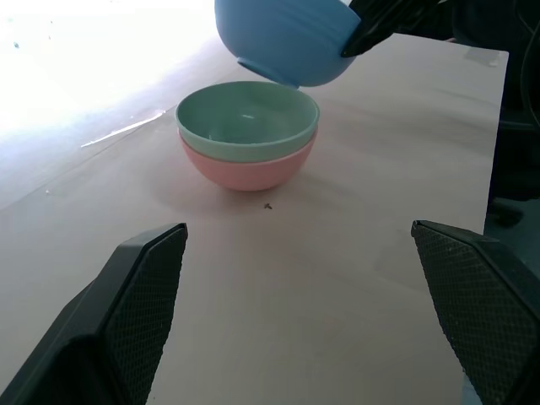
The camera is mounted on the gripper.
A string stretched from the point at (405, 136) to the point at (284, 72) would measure 173 mm.
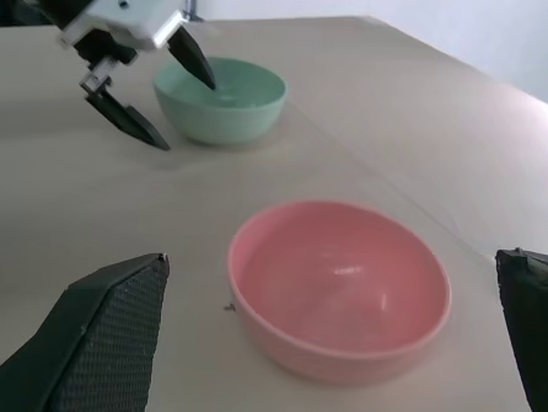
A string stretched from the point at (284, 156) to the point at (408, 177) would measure 120 mm.
